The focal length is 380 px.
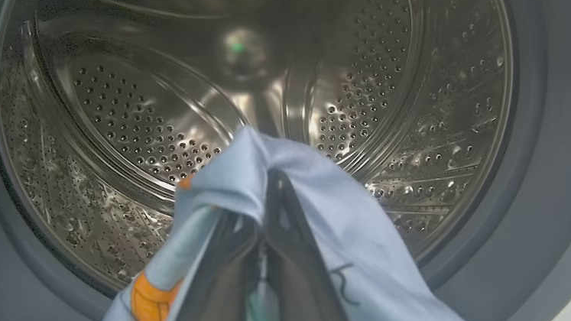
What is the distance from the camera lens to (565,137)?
169 mm

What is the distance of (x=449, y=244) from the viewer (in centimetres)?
25.8

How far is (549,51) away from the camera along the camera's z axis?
157mm

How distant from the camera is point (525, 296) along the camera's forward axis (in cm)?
19.9

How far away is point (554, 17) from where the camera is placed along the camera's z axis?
14.2 cm

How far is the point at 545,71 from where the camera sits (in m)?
0.167

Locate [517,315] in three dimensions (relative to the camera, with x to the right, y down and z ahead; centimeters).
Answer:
(11.6, 7.8, 20.0)

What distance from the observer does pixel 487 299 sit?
0.221 meters

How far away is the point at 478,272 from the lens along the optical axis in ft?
0.756

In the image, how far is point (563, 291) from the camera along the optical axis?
18.9cm
